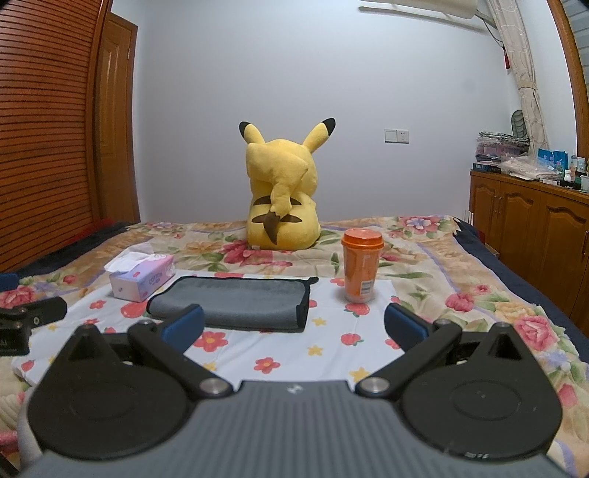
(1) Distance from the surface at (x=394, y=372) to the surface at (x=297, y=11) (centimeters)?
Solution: Between the surface at (x=297, y=11) and the surface at (x=394, y=372), the distance is 219 centimeters.
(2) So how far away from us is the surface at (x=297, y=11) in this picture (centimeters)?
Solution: The surface at (x=297, y=11) has a depth from the camera of 146 centimeters.
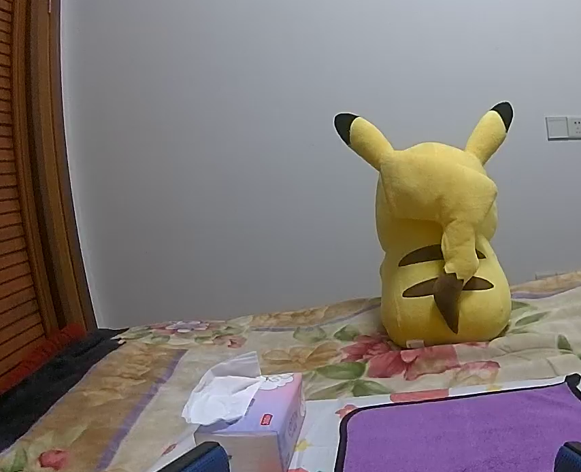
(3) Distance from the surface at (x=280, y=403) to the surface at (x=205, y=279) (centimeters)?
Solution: Between the surface at (x=205, y=279) and the surface at (x=280, y=403), the distance is 151 centimeters.
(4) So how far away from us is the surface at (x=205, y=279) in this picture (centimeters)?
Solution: The surface at (x=205, y=279) has a depth from the camera of 200 centimeters.
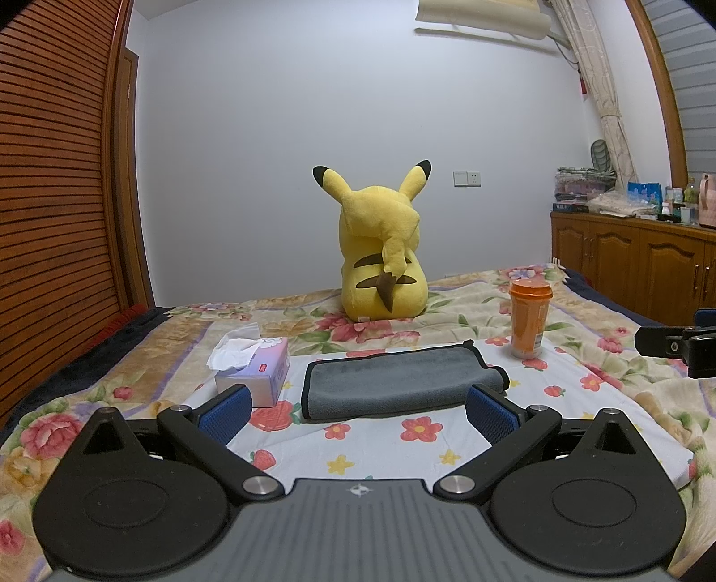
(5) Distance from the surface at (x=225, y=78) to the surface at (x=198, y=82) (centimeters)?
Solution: Between the surface at (x=198, y=82) and the surface at (x=225, y=78), the distance is 18 centimeters.
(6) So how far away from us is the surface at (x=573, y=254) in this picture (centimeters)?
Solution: The surface at (x=573, y=254) has a depth from the camera of 171 centimeters.
